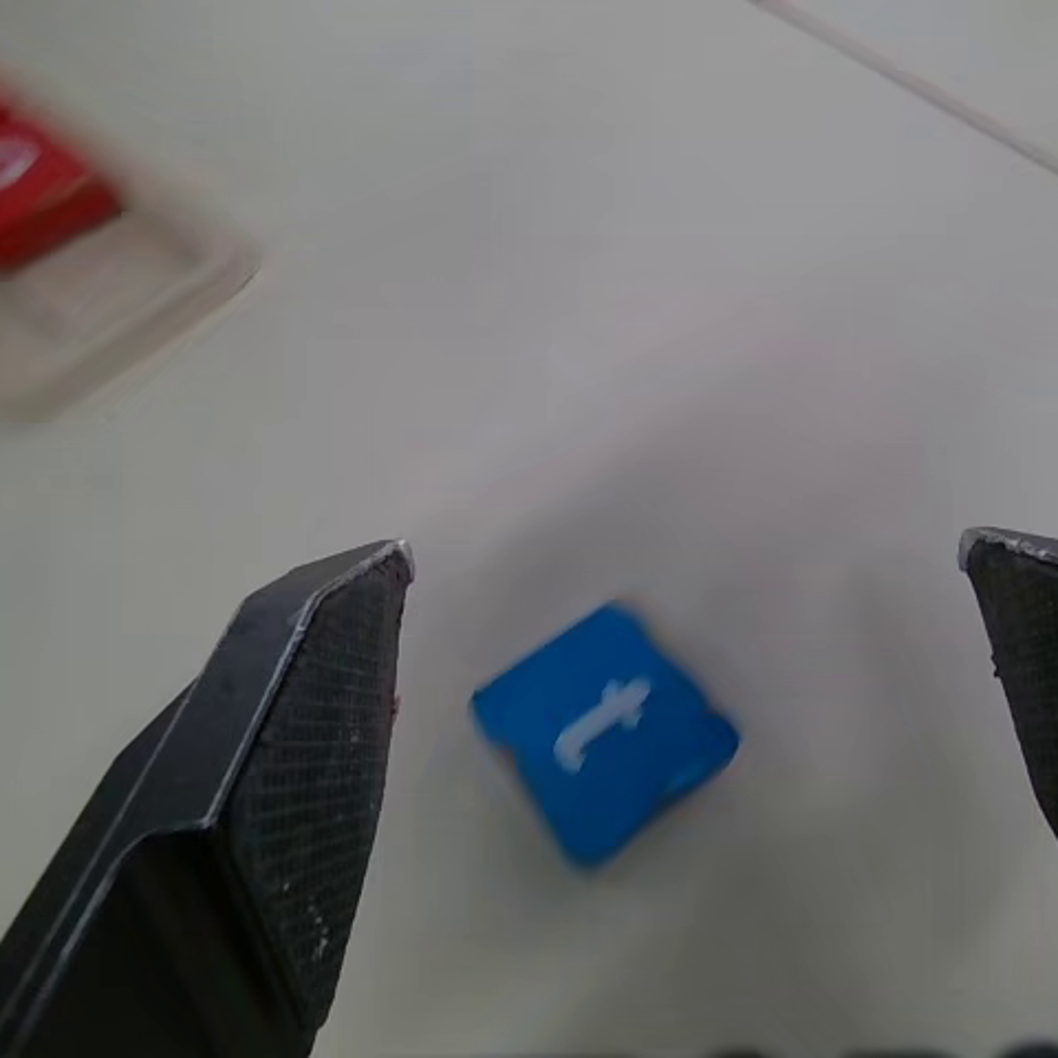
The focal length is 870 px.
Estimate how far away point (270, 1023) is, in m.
0.064
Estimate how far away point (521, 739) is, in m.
0.127
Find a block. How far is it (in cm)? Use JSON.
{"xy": [607, 728], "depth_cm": 12.7}
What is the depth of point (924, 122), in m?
0.228
